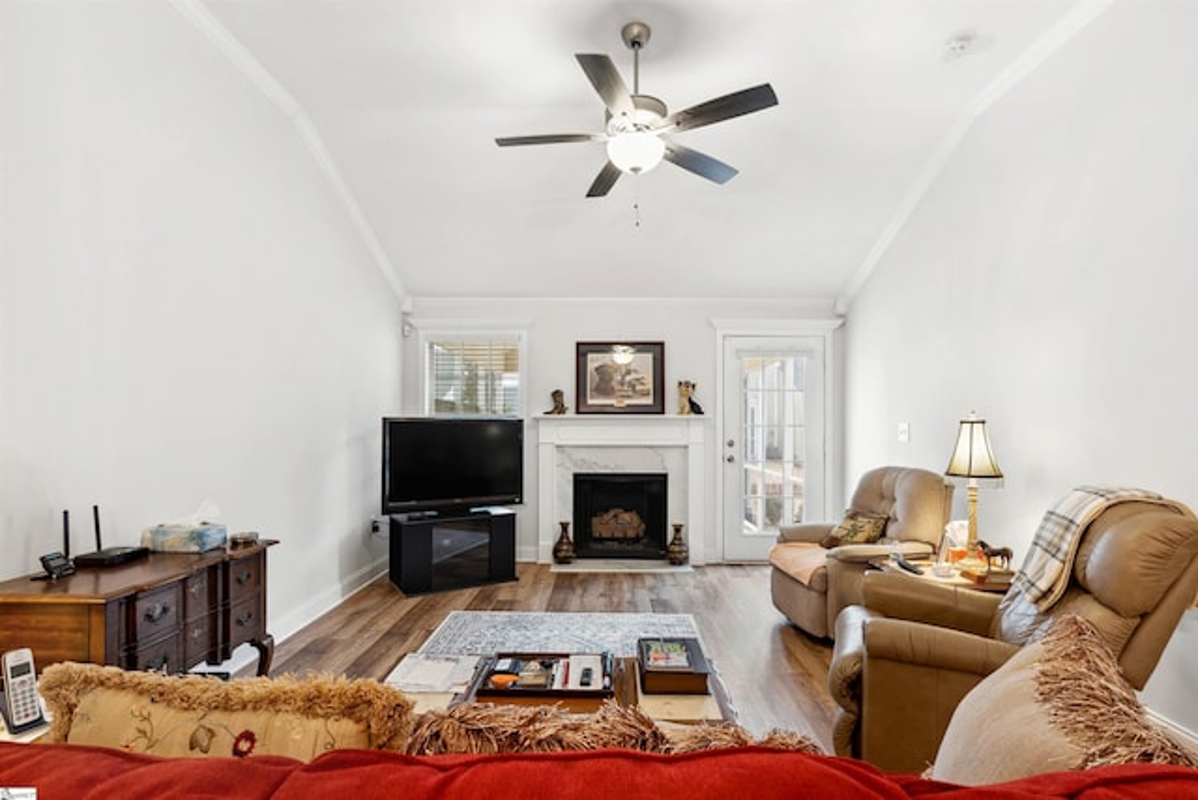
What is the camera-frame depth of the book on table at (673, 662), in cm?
189.7
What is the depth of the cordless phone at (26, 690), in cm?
122.5
